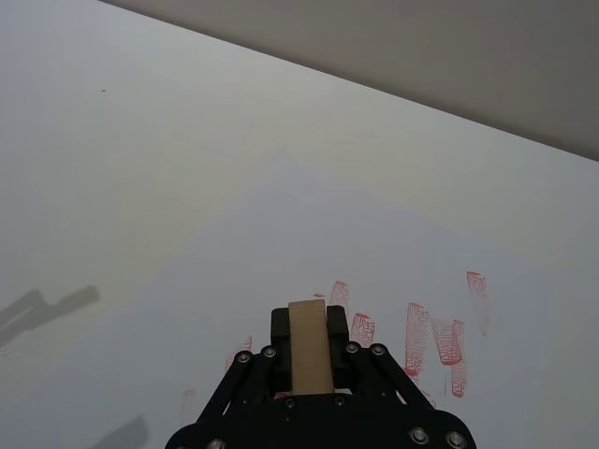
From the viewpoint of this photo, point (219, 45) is 0.371 m away.
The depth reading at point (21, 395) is 0.176 m.
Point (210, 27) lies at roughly 0.410 m from the camera.
